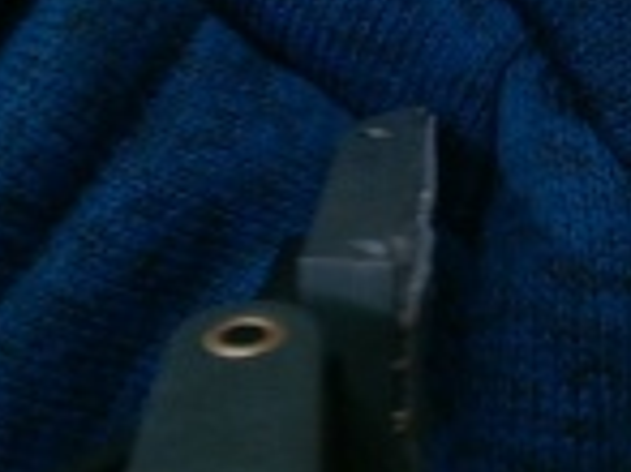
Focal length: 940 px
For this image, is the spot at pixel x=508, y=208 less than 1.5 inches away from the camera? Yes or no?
no
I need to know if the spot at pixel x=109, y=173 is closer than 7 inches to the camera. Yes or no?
yes
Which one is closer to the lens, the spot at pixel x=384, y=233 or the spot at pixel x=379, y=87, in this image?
spot at pixel x=384, y=233
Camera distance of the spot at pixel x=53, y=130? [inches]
3.9
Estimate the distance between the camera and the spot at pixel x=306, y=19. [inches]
3.9
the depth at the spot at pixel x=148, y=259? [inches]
3.9
